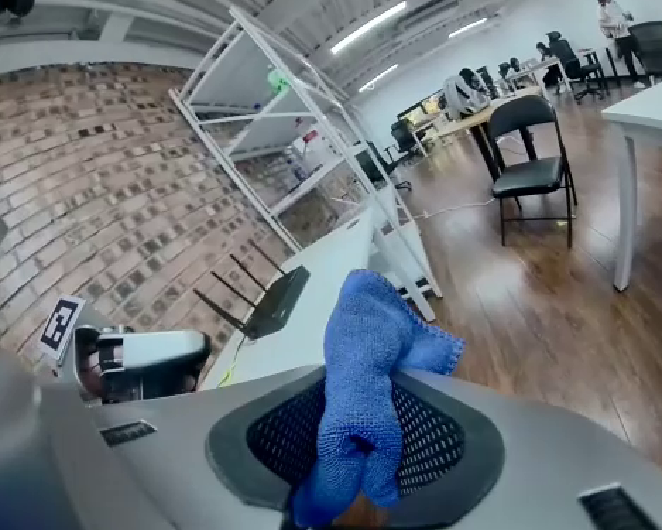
Operator: i need the depth for the router at column 275, row 301
Robot: 627 millimetres
Operator: Now find how far the router at column 275, row 301 is from the cloth at column 364, row 383.
Robot: 572 millimetres
Operator: what is distance of the cloth at column 364, row 383 to the camera
Robot: 86 millimetres
Operator: The spot at column 267, row 173 and the spot at column 426, row 361: which one is nearer to the camera?
Robot: the spot at column 426, row 361
Operator: how far away is the spot at column 215, row 91 from the camera in this shot
Robot: 1066 millimetres
Operator: Could you work out the distance between the spot at column 412, row 185 and the spot at column 426, row 361?
Robot: 3870 millimetres
Operator: Find the real distance, not the image one, between the spot at column 316, row 177 and the spot at column 525, row 106.
Robot: 1295 millimetres
